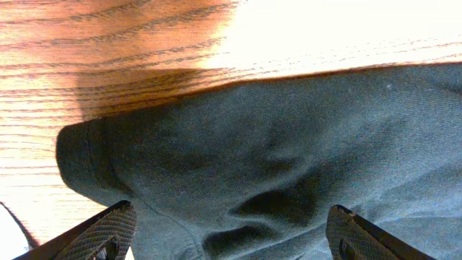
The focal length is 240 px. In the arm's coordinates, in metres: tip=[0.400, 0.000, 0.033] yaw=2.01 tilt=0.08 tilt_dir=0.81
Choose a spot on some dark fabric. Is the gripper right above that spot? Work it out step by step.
Dark fabric: pixel (233, 162)
Spot straight below the gripper: (228, 168)
Gap right in the picture ≈ 0.002 m
Gap up in the picture ≈ 0.002 m
Picture right, in the arm's axes = (cos(yaw), sin(yaw)) = (cos(2.01), sin(2.01)) = (-0.425, 0.905)
Picture up, in the arm's axes = (-sin(yaw), cos(yaw)) = (-0.905, -0.425)
Move = gap right × picture right + gap up × picture up = 0.002 × (-0.425, 0.905) + 0.002 × (-0.905, -0.425) = (-0.003, 0.001) m
Target = tip + move = (0.400, 0.000) + (-0.003, 0.001) = (0.397, 0.001) m
Length of the move = √((-0.003)² + 0.001²) = 0.003 m
Lined up (within 0.02 m)? 0.003 < 0.02, so yes
